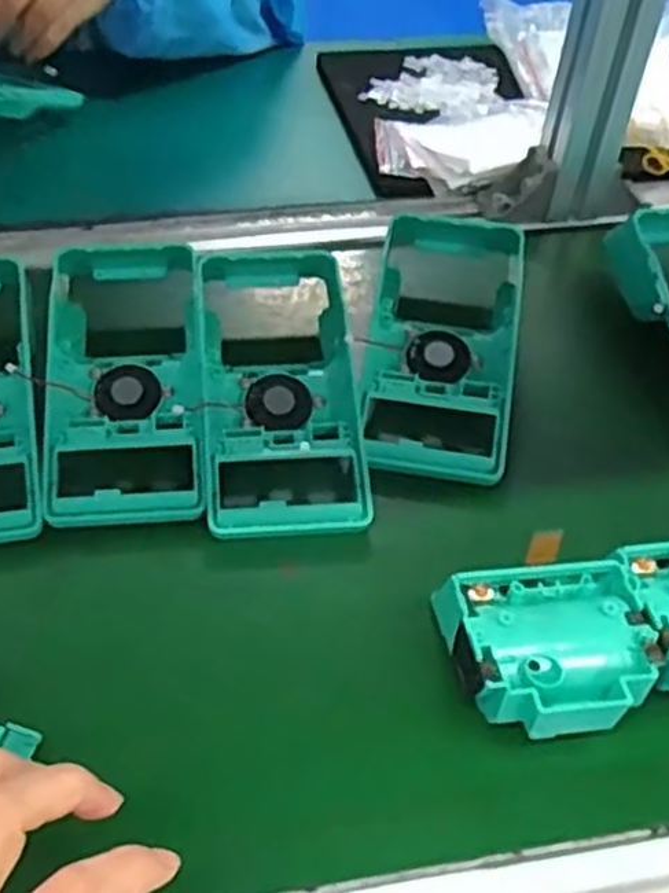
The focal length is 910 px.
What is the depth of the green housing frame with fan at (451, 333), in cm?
51.4
